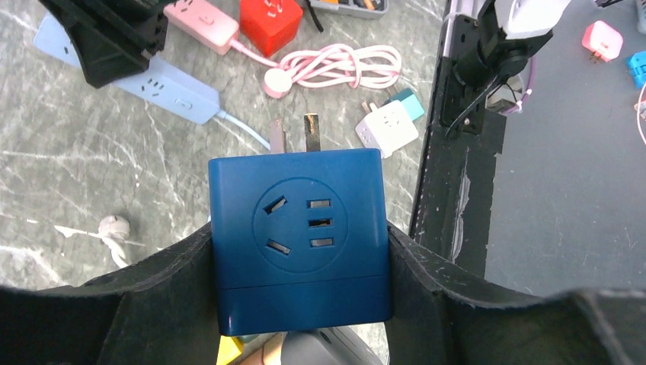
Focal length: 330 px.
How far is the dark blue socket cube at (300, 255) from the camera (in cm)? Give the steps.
Physical size ≈ 5.7 cm
Edge pixels: (293, 153), (306, 329)
Size in the image = √((306 − 293)² + (329 − 153)²) = 176 px
Distance from the camera = focal length × physical size / size in the image = 330 × 5.7 / 176 = 10.7 cm
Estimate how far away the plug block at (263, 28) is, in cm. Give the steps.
Physical size ≈ 7.7 cm
Edge pixels: (241, 28), (297, 28)
Size in the image = 297 − 241 = 56 px
Distance from the camera = focal length × physical size / size in the image = 330 × 7.7 / 56 = 45.4 cm
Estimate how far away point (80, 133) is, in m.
0.400
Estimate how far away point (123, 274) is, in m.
0.082
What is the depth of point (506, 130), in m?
0.526
